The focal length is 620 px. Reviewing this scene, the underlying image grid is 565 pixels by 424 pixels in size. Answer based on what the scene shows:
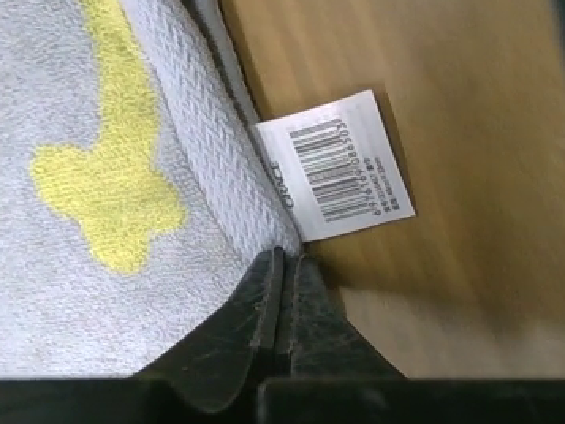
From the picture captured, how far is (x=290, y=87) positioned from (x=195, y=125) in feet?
0.075

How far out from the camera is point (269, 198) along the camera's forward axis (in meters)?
0.144

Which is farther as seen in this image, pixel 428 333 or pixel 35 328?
pixel 35 328

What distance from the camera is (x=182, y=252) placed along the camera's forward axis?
0.160 m

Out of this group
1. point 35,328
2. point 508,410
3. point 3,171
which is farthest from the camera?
point 35,328

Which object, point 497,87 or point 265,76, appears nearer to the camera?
point 497,87

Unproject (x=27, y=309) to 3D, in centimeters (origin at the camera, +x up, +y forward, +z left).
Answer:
(-3.0, 19.6, 7.9)

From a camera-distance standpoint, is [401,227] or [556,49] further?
[401,227]

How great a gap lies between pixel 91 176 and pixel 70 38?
0.115 feet

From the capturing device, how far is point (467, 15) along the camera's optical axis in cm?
11.6

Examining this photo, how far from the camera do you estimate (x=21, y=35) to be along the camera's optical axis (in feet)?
0.510

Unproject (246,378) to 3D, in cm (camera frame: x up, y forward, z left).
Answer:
(-2.1, 7.7, 0.4)

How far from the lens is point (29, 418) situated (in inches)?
1.34

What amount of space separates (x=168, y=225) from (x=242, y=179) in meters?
0.028

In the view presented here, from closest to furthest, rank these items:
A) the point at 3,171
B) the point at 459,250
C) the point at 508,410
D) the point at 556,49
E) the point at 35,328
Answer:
the point at 508,410, the point at 556,49, the point at 459,250, the point at 3,171, the point at 35,328

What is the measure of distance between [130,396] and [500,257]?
0.359 ft

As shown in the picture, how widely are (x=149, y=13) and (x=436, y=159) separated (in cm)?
6.9

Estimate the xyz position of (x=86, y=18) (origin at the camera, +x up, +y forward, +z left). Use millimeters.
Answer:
(45, 145, 46)

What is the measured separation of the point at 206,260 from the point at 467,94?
7.6 cm

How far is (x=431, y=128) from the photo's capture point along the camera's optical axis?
12.7 cm

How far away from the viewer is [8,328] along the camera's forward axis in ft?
0.667

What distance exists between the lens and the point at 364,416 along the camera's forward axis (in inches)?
1.30

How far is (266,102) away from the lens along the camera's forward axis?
0.143m
